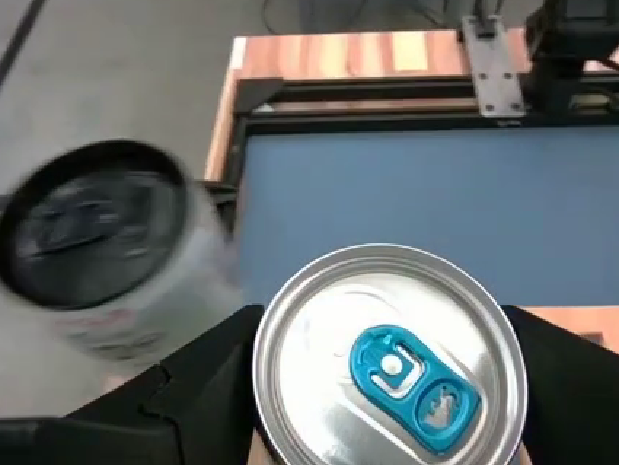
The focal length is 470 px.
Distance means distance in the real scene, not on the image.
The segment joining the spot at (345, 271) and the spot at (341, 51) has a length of 60.9 cm.
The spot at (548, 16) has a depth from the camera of 47.0 cm.
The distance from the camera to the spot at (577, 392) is 7.2 cm.
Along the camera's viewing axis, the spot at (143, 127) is 176.8 cm out.
